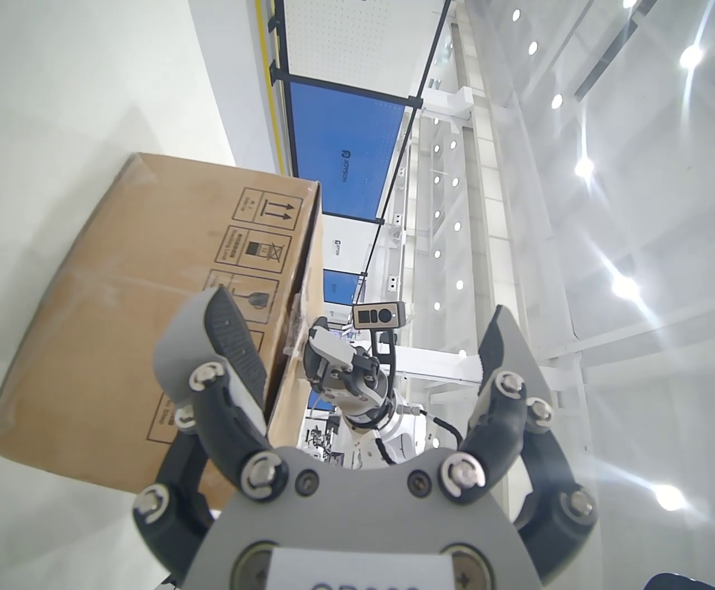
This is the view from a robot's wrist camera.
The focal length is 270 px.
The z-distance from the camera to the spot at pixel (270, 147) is 87.9 in.
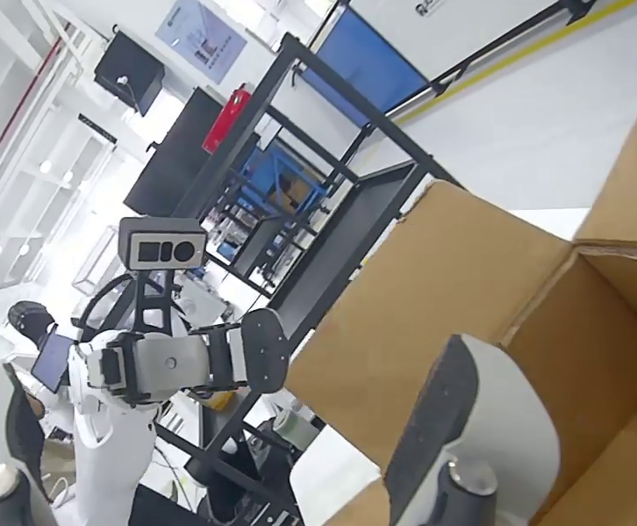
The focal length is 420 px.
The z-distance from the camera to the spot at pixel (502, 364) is 3.6 in.
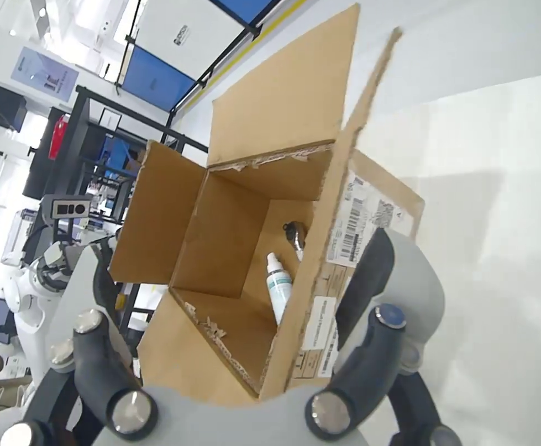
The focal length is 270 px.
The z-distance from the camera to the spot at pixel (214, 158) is 17.9 in.
